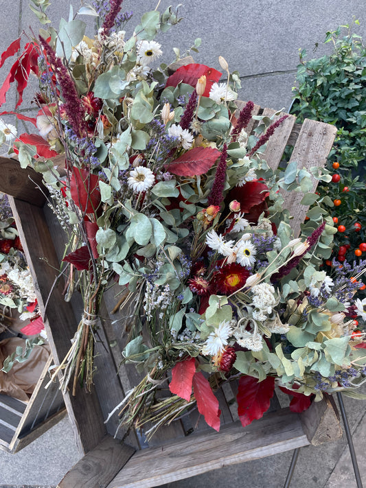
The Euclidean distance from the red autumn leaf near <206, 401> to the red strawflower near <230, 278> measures 21.6 cm.
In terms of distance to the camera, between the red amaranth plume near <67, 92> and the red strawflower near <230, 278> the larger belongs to the red strawflower.
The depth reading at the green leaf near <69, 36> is 77.2 cm.
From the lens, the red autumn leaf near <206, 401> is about 85.5 cm away.
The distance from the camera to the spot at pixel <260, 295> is 74.9 cm.
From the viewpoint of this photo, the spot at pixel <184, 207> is 83.5 cm away.
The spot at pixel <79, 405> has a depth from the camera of 105.0 cm.
